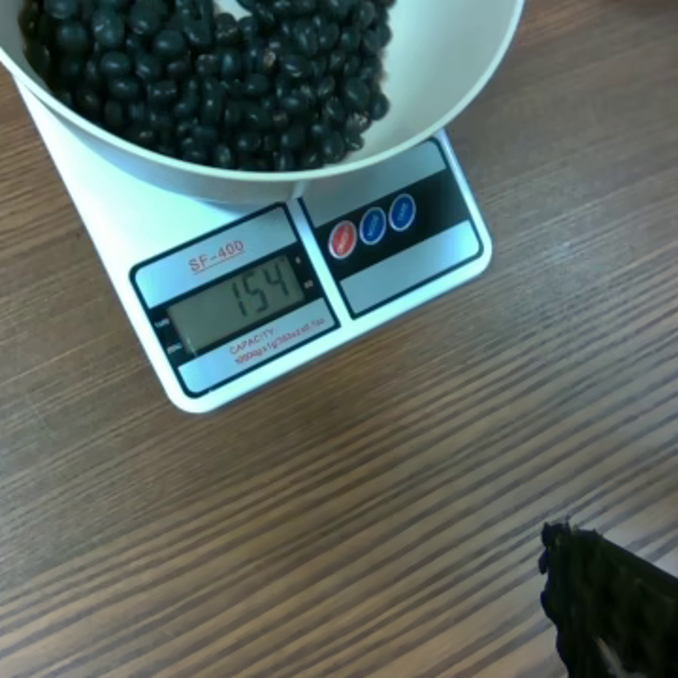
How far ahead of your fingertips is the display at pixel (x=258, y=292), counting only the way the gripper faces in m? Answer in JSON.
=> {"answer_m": 0.155}
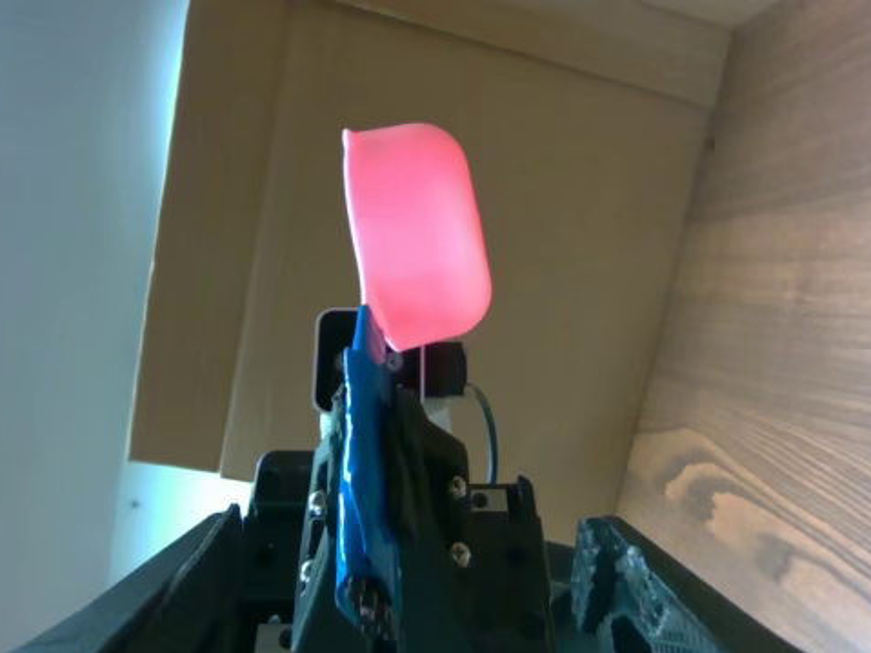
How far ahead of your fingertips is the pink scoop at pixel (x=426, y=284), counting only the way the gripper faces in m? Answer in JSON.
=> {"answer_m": 0.081}
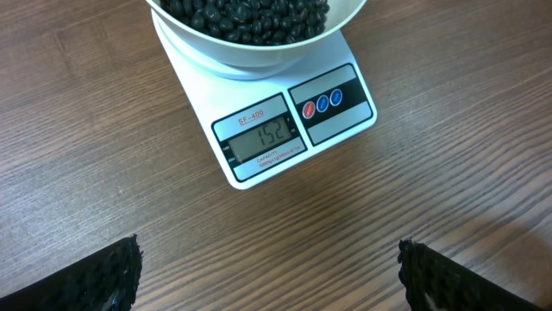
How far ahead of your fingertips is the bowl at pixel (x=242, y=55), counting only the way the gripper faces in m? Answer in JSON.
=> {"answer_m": 0.112}
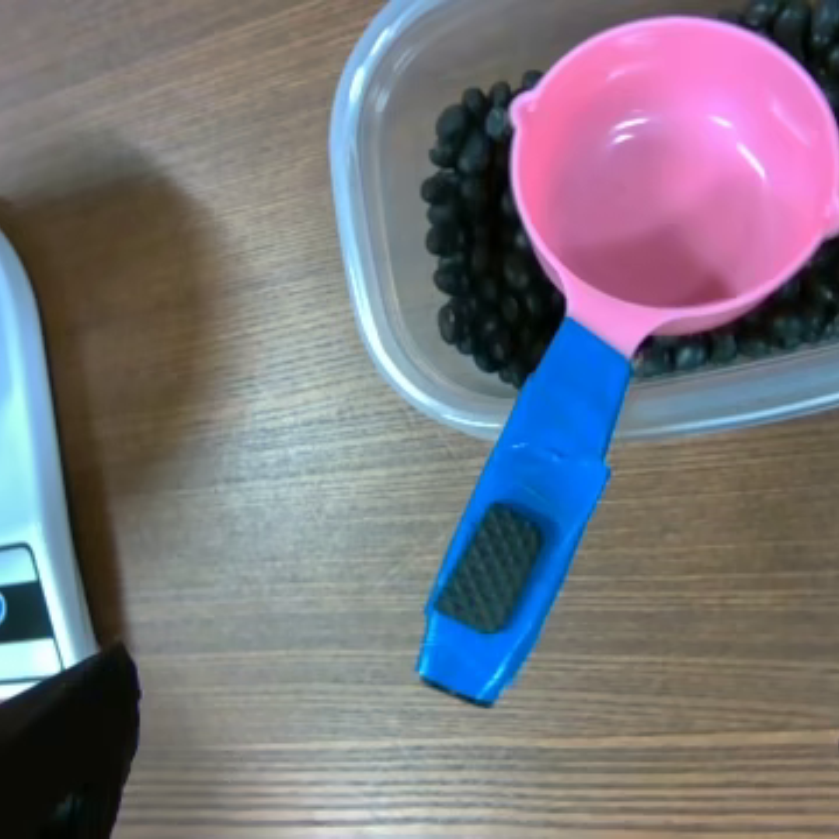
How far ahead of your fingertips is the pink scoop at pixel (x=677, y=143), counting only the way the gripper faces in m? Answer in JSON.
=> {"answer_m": 0.135}
